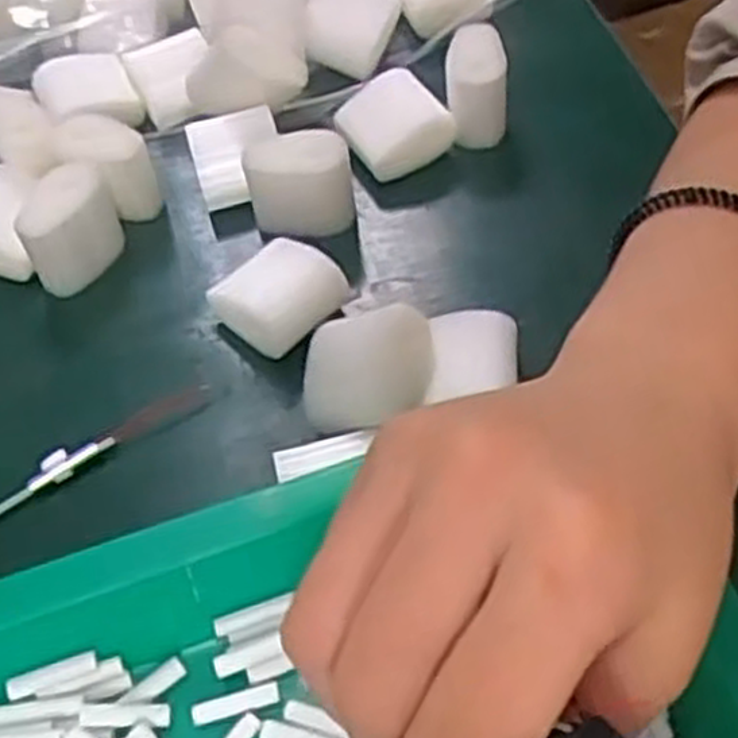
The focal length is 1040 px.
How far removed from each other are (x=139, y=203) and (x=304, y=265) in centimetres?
8.2

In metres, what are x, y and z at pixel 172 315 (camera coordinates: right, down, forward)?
(-0.068, -0.019, 0.362)

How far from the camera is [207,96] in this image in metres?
0.394

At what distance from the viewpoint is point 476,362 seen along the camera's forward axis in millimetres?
320

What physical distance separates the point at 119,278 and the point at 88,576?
13.7 centimetres

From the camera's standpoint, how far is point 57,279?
36.7 centimetres

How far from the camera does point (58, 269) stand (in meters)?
0.363

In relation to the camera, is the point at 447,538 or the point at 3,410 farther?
the point at 3,410

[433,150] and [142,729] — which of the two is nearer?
[142,729]

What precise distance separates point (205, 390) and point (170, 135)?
0.129 m

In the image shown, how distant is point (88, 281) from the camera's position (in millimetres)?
374

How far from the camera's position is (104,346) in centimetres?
35.8

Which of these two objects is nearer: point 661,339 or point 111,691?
point 661,339

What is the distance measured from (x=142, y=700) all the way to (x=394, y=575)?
125 millimetres

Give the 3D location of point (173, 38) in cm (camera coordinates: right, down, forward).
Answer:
(-8.0, -13.4, 41.7)

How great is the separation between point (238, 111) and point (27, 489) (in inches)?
6.36

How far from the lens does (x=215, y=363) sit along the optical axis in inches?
13.65

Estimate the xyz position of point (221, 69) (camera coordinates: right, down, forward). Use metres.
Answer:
(-0.055, -0.112, 0.384)

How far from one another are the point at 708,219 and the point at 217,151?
18.3cm

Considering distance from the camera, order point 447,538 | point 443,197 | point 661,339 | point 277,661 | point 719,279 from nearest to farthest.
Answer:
point 447,538, point 661,339, point 719,279, point 277,661, point 443,197

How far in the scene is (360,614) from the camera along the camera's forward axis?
0.607ft

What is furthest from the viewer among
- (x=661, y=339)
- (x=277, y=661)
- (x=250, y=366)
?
(x=250, y=366)

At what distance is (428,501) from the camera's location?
0.186 m
